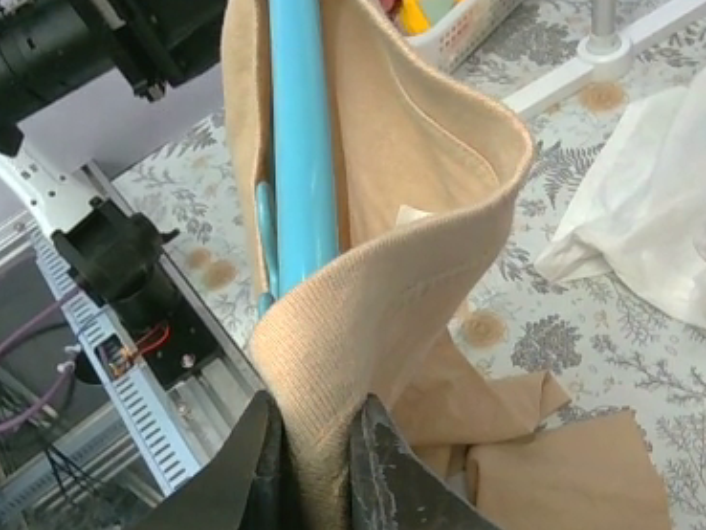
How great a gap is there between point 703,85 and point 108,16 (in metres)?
0.603

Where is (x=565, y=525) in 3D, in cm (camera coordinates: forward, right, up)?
(55.4, 15.8, -19.4)

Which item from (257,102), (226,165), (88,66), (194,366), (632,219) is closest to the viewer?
(257,102)

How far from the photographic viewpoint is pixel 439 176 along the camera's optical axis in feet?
0.636

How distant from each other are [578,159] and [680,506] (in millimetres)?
365

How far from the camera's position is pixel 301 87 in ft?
0.546

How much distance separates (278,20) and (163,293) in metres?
0.610

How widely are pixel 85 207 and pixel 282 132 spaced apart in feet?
1.847

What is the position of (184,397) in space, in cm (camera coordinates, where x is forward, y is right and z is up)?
(71.7, -16.4, -12.8)

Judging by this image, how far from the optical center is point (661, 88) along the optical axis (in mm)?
807

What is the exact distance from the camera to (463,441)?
0.598 metres

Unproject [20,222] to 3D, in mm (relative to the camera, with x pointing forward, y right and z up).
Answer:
(958, -434, 55)

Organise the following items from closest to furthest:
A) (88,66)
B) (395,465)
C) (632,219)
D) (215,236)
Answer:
(395,465)
(88,66)
(632,219)
(215,236)

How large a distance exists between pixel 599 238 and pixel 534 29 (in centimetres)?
36.8

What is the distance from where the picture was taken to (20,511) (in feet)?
4.115

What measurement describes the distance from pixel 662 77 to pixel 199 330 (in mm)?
556

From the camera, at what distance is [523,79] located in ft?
2.859

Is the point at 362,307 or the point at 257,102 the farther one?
the point at 257,102

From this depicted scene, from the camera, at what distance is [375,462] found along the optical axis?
0.101 meters

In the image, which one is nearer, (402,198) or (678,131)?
(402,198)

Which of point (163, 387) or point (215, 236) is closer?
point (163, 387)

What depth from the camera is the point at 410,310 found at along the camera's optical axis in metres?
0.160

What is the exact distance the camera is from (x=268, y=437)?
112 mm
